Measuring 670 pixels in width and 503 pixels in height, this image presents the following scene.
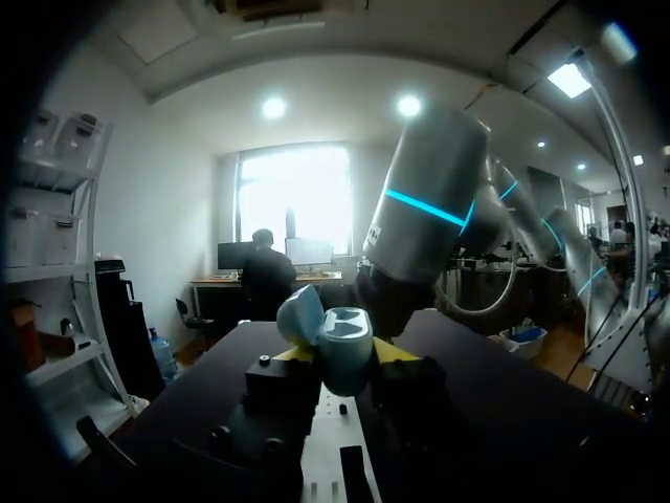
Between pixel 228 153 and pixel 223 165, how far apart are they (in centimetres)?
18.9

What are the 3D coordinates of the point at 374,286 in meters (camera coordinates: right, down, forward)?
(0.033, 0.034, 0.243)

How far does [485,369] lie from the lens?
303 mm

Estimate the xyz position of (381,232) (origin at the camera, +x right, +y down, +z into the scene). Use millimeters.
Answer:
(37, -24, 220)

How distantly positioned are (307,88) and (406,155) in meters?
2.17

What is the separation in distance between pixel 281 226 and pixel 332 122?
1.51 metres

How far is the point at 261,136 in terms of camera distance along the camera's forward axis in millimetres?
2430

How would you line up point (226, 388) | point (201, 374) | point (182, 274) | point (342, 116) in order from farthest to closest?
point (342, 116) > point (182, 274) > point (201, 374) > point (226, 388)

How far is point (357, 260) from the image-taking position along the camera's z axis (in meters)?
2.80

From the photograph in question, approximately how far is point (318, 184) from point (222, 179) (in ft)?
4.74

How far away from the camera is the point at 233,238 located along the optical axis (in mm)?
2770

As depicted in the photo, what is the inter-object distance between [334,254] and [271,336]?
7.609 ft

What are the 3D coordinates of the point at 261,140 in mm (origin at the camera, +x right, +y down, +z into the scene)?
(-1125, -1550, 2523)

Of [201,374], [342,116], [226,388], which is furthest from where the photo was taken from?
[342,116]

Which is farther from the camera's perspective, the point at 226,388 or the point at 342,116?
the point at 342,116

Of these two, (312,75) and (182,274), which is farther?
(182,274)

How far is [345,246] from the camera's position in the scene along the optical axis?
2894 mm

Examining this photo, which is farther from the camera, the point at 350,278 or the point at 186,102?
the point at 350,278

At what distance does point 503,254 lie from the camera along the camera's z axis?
2.19 m

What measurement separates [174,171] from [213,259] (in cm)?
131.8

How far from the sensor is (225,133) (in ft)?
7.05

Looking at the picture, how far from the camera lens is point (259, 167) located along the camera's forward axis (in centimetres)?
277.3

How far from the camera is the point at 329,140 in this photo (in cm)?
275.5
